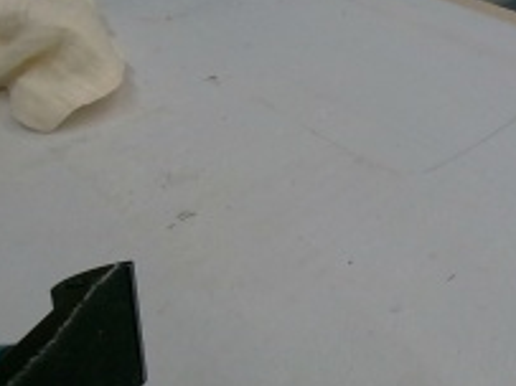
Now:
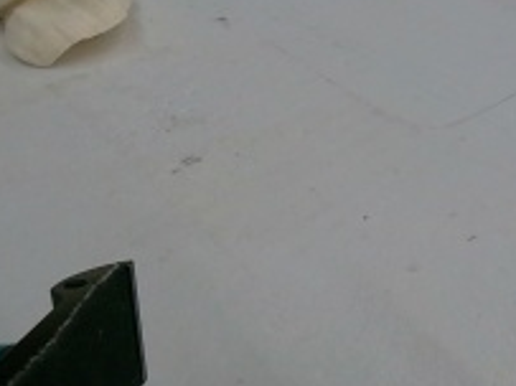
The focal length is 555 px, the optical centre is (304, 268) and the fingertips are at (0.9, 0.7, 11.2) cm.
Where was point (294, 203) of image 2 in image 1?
[283, 251]
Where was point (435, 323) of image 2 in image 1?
[418, 361]
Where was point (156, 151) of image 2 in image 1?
[153, 207]
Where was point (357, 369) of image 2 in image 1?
out of view
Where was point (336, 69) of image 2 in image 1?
[320, 121]
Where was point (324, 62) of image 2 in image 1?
[308, 114]
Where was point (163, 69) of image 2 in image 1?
[158, 129]
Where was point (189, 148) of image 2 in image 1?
[183, 203]
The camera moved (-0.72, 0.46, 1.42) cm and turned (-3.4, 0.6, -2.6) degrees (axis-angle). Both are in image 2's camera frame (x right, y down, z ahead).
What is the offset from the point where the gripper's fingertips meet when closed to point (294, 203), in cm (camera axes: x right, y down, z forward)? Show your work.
In image 1: (283, 251)
Lens distortion: small
Without the rotation = (283, 251) rotated by (3.4, -0.6, 2.6) degrees = (279, 217)
Shift in x = 279 - 294 = -15 px
Pixels from centre = 279 - 304 = -25 px
Depth = (focal length * move right - pixels from centre * move ahead) / shift = (555 * (-0.72) - (-25) * 1.42) / (-15) = (-399.6 - (-35.5)) / (-15) = -364.1 / (-15) = 24.3 cm
Right of the camera = (x - centre x) * depth / focal length = (294 - 304) * 24.3 / 555 = -0.4 cm
Down from the camera = (y - centre y) * depth / focal length = (203 - 268) * 24.3 / 555 = -2.8 cm
From the fingertips = (right, down, depth) - fingertips = (-0.4, -2.8, 24.3) - (0.9, 0.7, 11.2) = (-1.3, -3.5, 13.1) cm
Between the fingers? no
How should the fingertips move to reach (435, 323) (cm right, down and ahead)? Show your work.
In image 1: (418, 361)
Lens distortion: small
Without the rotation = (418, 361) rotated by (3.4, -0.6, 2.6) degrees = (407, 332)
Shift in x = 407 - 435 = -28 px
Pixels from centre = 407 - 304 = 103 px
Depth = (focal length * move right - pixels from centre * move ahead) / shift = (555 * (-0.72) - 103 * 1.42) / (-28) = (-399.6 - 146.26) / (-28) = -545.86 / (-28) = 19.5 cm
Right of the camera = (x - centre x) * depth / focal length = (435 - 304) * 19.5 / 555 = 4.6 cm
Down from the camera = (y - centre y) * depth / focal length = (323 - 268) * 19.5 / 555 = 1.9 cm
From the fingertips = (right, down, depth) - fingertips = (4.6, 1.9, 19.5) - (0.9, 0.7, 11.2) = (3.7, 1.2, 8.3) cm
Between the fingers? no
